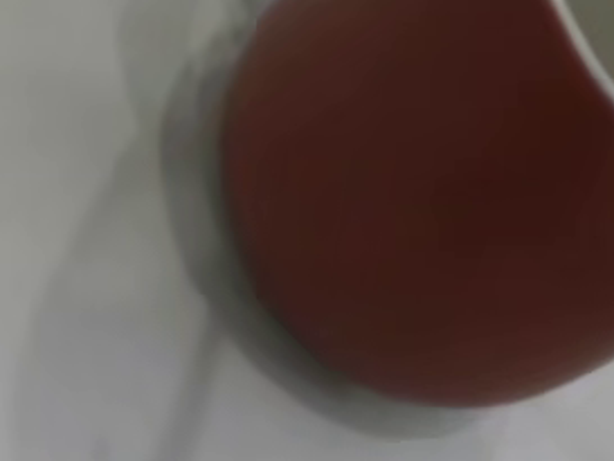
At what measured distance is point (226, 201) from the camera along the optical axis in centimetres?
26.1

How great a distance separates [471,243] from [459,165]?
1.4 centimetres

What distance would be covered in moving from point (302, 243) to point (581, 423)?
0.309 ft

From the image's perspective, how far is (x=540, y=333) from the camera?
9.00 inches

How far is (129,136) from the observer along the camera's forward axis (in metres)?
0.256

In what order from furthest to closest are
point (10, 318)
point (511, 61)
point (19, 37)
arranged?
point (19, 37)
point (10, 318)
point (511, 61)

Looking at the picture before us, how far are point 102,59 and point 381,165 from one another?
0.068m

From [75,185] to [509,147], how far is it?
0.081 metres

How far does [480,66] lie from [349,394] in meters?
0.081

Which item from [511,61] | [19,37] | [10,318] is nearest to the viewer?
[511,61]

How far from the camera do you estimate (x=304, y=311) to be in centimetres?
24.4

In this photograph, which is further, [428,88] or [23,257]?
[23,257]

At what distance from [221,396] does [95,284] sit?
0.029 metres

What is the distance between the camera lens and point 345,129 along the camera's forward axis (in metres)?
0.222

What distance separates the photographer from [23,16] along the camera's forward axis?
253 mm

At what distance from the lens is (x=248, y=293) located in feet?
0.842

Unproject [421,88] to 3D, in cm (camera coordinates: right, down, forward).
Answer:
(1.8, -2.2, 21.1)

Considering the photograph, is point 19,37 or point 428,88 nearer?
point 428,88

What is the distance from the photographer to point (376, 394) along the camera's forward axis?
26.1 centimetres

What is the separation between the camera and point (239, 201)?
247 millimetres

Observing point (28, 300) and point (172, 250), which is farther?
point (172, 250)

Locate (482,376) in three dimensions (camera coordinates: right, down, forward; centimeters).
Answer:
(3.1, 2.6, 24.1)

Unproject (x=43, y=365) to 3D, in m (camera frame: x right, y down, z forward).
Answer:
(-0.042, 0.021, 0.227)
